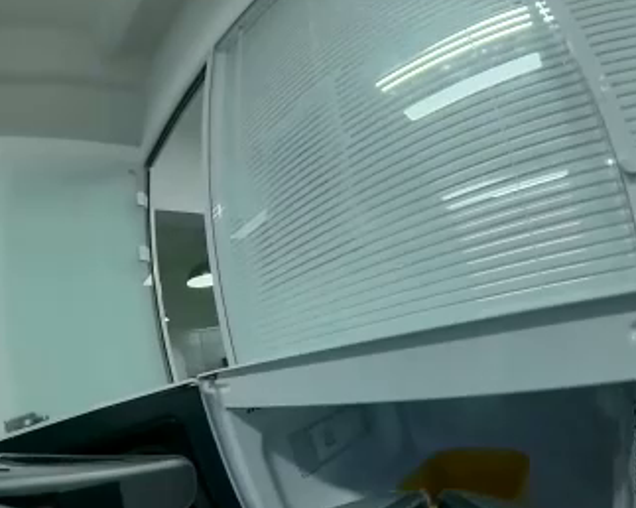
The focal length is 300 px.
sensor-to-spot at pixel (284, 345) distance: 82 centimeters
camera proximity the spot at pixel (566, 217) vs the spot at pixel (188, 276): the spot at pixel (566, 217)
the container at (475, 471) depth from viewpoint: 21 centimeters
